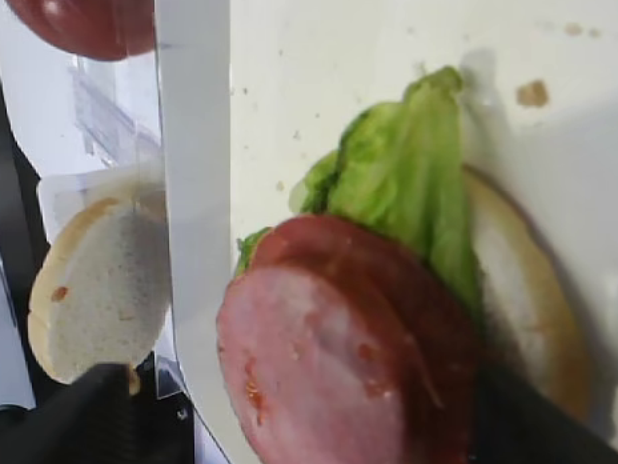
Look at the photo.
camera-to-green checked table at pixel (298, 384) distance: not found
pink-faced meat patty pixel: (318, 402)
camera range to the spot at (385, 135): 5.2 in
viewer distance to the spot at (414, 39): 6.1 in
